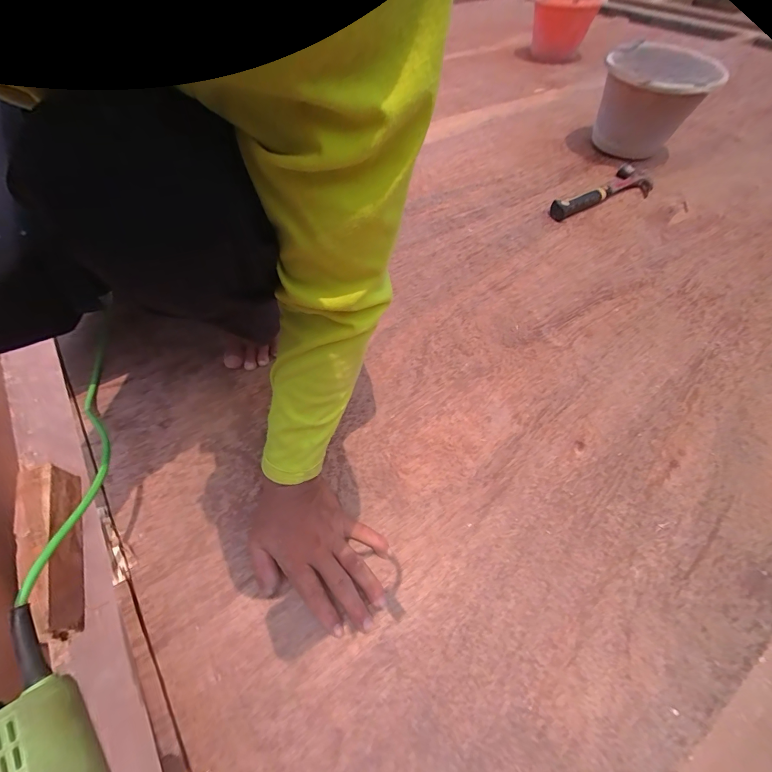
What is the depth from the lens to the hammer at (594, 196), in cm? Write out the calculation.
Edge pixels: (549, 210), (652, 180)
Physical span across the line of sight ≈ 21.4 cm
Span in the image = √((652 − 549)² + (210 − 180)²) = 107 px
Focal length ≈ 350 px
Depth = focal length × physical span / span in the image = 350 × 21.4 / 107 = 70.0 cm
